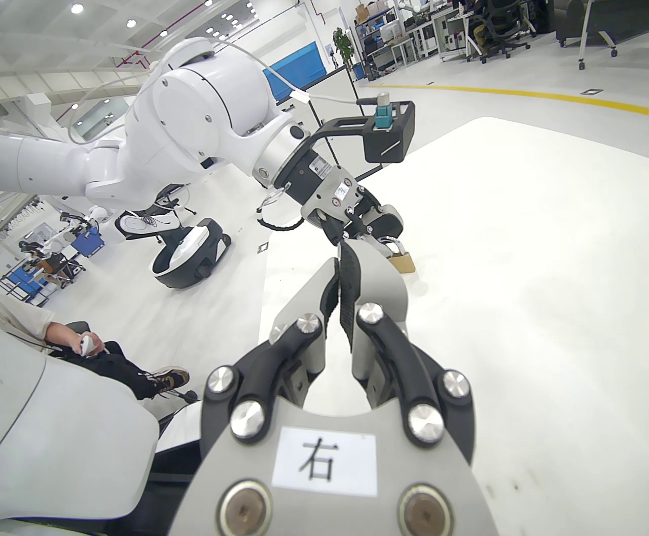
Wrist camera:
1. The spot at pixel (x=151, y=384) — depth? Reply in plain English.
Its depth is about 1.09 meters.
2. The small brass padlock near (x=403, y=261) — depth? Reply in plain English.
Its depth is about 0.33 meters.
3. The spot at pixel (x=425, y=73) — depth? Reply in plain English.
Its depth is about 4.59 meters.
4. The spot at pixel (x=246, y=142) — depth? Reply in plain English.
Its depth is about 0.23 meters.
